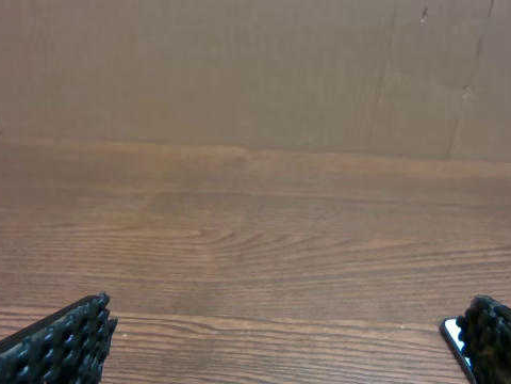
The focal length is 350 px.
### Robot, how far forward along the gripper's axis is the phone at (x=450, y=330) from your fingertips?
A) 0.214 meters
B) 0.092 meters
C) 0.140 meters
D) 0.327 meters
C

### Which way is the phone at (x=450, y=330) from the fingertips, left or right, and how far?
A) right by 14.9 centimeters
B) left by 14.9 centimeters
A

